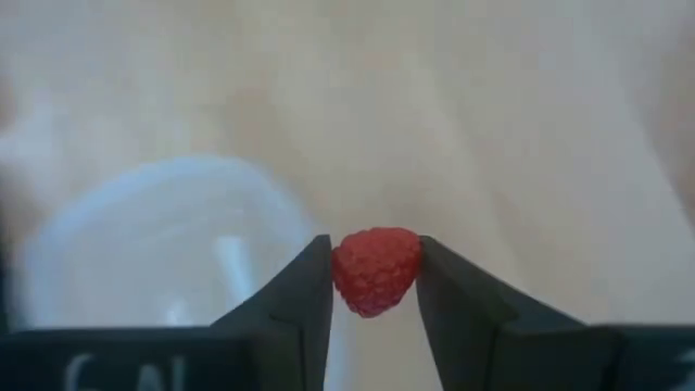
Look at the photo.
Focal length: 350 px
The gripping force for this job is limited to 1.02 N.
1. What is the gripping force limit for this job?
The gripping force limit is 1.02 N.
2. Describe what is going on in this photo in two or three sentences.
A black two-fingered gripper is holding a red raspberry between its tips. Behind it, out of focus, are a pale tan surface and a round, whitish, see-through-looking dish or lid on the left.
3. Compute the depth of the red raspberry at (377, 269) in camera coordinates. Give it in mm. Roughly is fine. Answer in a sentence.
The camera is 93 millimeters from the red raspberry at (377, 269).
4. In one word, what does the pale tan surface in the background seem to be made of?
Wood
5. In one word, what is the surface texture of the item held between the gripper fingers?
Bumpy
